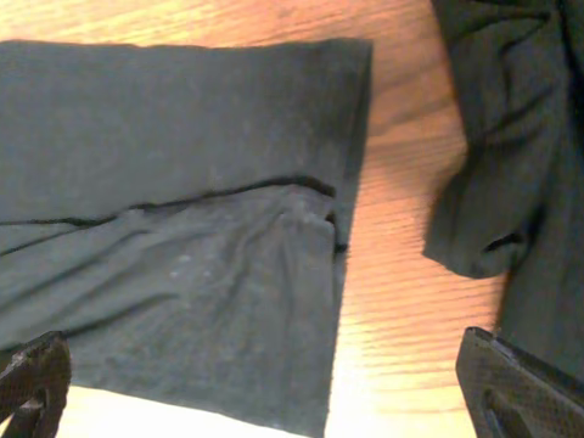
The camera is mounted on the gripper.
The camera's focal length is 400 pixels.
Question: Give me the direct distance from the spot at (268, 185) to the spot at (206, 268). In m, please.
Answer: 0.069 m

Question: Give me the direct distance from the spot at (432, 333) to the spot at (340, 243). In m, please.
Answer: 0.076 m

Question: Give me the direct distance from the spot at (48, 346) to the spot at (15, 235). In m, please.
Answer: 0.245 m

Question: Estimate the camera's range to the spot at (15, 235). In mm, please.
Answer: 276 mm

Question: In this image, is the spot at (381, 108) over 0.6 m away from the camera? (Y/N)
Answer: N

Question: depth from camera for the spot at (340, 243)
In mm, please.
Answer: 251 mm

